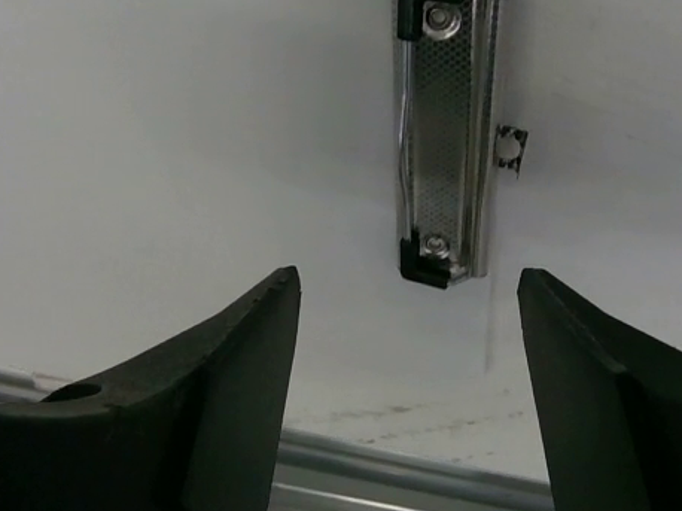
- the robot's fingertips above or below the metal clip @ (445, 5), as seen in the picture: Below
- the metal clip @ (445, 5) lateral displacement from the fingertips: Right: 1.0 cm
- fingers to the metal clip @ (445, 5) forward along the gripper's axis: 4.5 cm
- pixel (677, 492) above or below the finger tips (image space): Below
